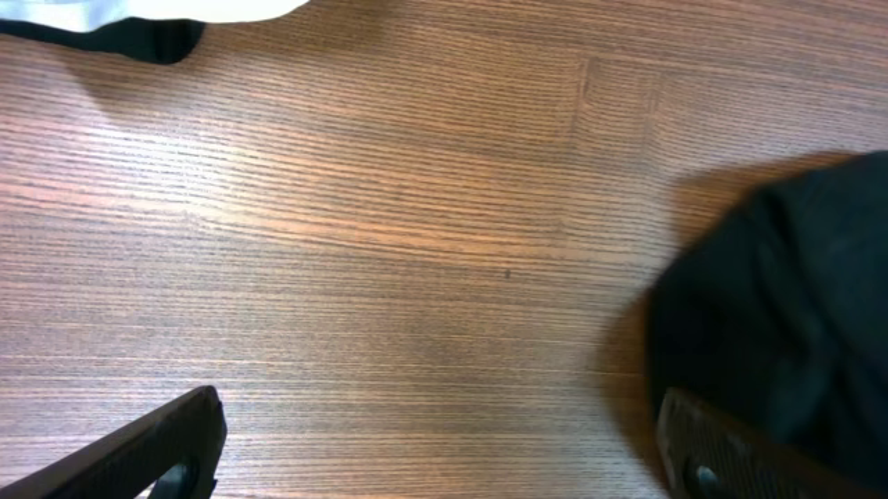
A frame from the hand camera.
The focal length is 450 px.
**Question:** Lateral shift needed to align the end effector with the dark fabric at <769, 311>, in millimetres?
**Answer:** 162 millimetres right.

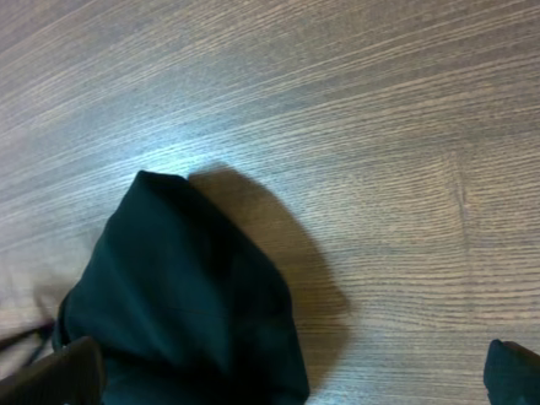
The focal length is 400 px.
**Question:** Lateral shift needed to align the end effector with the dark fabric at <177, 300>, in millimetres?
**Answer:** 80 millimetres left.

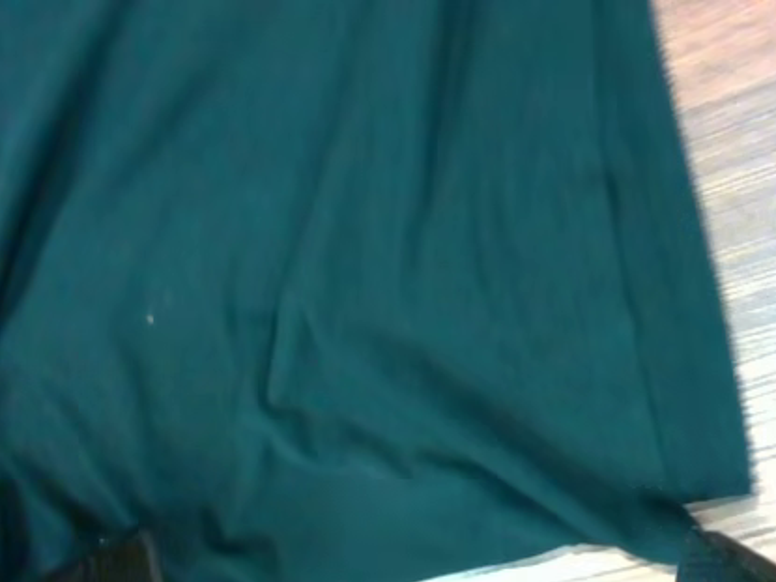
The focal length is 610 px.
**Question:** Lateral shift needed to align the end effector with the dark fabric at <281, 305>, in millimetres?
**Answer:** 83 millimetres left.

